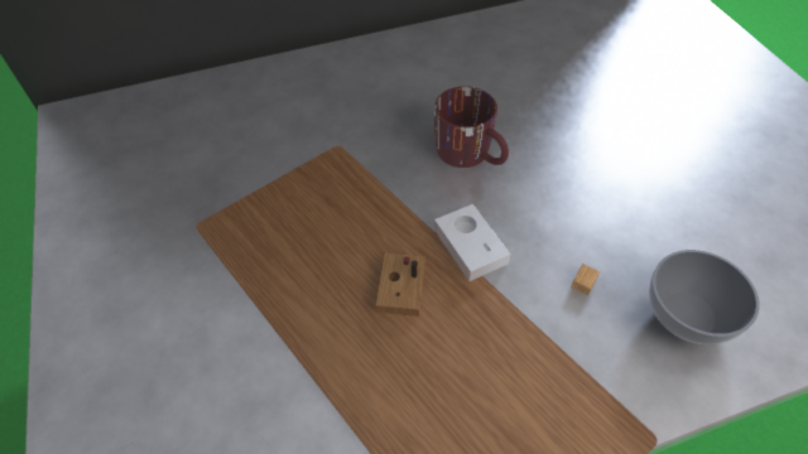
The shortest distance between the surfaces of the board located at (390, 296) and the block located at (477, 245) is 3.4 cm.
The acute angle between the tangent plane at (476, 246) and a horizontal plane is 1°.
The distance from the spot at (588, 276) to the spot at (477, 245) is 13.2 cm.
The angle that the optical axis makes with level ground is 52°.
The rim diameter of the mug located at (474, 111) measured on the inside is 7.7 cm.
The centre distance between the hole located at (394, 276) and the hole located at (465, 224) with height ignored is 11.2 cm.
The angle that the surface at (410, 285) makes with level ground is 0°.
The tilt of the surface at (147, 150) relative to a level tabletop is 0°.
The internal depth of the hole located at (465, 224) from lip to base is 1.2 cm.
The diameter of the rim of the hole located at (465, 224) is 2.7 cm.
